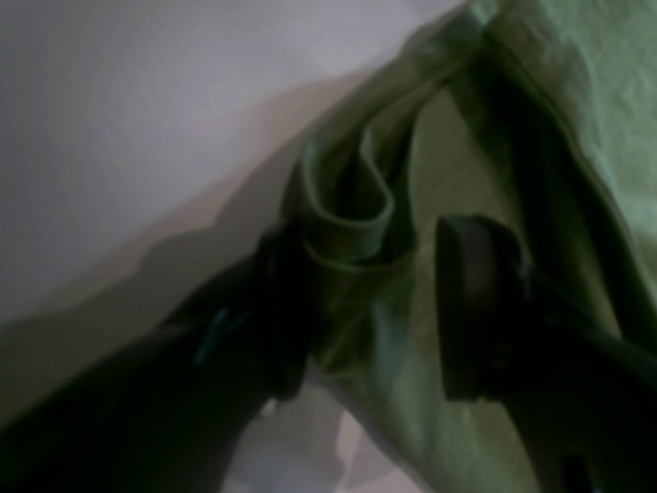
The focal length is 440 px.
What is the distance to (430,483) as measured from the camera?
0.118 m

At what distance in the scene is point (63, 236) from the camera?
0.098 metres

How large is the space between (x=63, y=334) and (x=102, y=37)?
6.6 cm

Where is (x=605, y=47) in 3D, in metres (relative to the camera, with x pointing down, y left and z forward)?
(-0.078, -0.109, 0.161)

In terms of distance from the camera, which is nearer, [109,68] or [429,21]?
[109,68]

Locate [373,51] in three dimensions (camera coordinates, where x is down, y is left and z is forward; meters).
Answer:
(-0.056, -0.014, 0.128)

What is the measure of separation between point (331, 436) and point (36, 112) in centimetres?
10.0

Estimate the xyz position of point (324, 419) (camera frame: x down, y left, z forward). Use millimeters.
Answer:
(45, 1, 113)

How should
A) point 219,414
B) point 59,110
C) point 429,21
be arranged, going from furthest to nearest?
1. point 429,21
2. point 59,110
3. point 219,414

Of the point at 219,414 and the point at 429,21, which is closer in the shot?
the point at 219,414

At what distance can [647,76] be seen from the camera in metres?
0.167

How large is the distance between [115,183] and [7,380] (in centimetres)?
4.4

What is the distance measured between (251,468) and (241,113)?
88 millimetres

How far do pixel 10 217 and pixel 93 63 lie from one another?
38 mm

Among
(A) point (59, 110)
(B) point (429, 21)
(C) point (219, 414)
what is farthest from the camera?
(B) point (429, 21)

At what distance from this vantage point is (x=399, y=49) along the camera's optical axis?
0.131 m

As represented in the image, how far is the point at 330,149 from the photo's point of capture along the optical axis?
117 mm

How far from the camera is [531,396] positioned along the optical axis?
0.248 ft

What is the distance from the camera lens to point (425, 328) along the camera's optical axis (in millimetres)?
120

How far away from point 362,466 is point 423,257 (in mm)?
59

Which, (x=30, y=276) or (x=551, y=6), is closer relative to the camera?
(x=30, y=276)

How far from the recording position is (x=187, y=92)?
0.110 meters

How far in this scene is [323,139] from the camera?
11.7 centimetres
